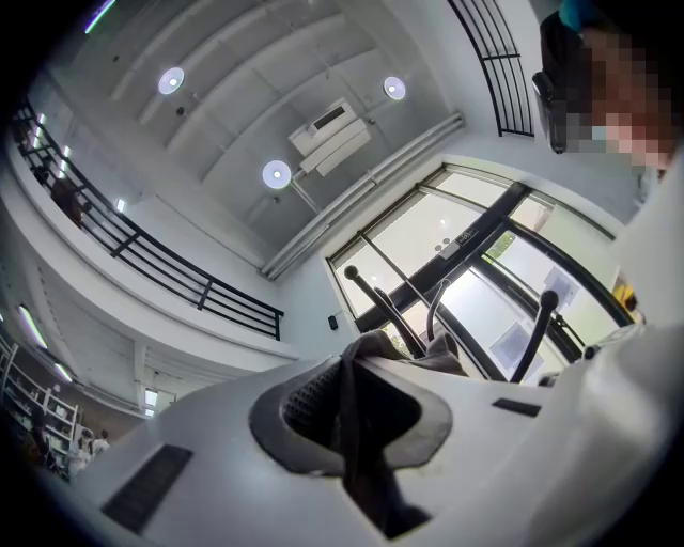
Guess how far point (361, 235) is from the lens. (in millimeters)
3258 mm

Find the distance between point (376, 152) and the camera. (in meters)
3.511 m

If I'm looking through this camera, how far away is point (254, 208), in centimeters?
351.5 cm

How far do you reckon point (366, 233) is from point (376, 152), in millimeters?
2290 mm

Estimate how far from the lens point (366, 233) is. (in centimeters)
331.7 cm

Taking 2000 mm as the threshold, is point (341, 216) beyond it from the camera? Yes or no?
yes

